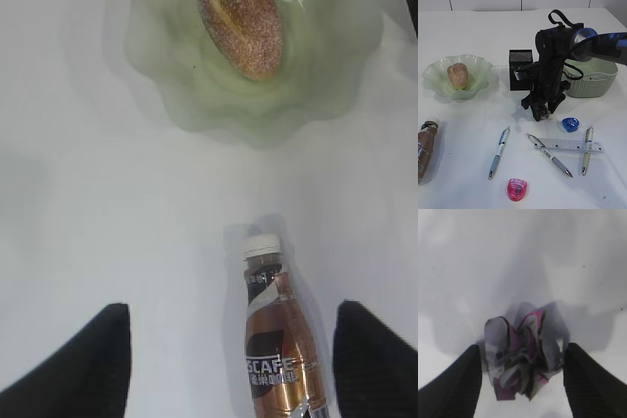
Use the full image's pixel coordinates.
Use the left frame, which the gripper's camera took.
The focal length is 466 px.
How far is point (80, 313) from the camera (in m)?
0.419
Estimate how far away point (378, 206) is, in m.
0.432
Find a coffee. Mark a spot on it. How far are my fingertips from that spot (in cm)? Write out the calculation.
Where the fingertips would meet: pixel (232, 335), depth ~ 12.0 cm
Coffee: pixel (286, 379), depth ~ 35.6 cm
Ahead = object depth - fingertip depth = 35.6 - 12.0 = 23.6 cm
Right of the fingertips ~ 4.6 cm
Down from the fingertips ~ 9.5 cm
Distance = sqrt(ahead**2 + right**2 + down**2) = sqrt(23.6**2 + 4.6**2 + 9.5**2) = 25.9 cm
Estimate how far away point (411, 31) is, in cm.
45.6
